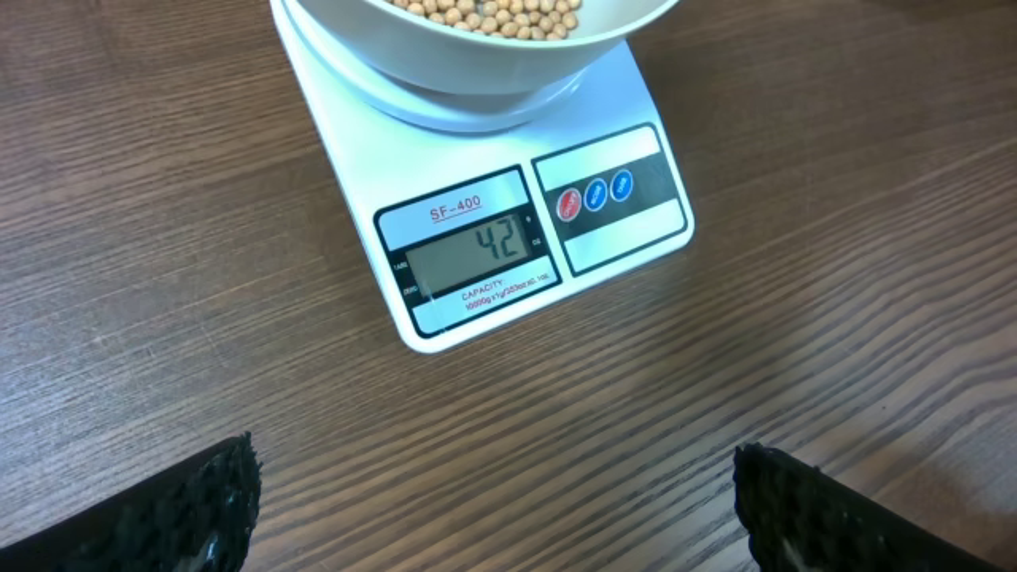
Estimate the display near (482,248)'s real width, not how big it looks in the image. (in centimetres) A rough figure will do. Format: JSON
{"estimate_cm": 2}
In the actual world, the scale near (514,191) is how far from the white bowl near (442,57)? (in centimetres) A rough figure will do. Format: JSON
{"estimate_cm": 8}
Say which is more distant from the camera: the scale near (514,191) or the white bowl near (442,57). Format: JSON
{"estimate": "scale"}
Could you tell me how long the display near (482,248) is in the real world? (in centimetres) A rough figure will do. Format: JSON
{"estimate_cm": 5}
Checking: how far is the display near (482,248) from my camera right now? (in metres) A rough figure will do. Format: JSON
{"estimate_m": 0.22}
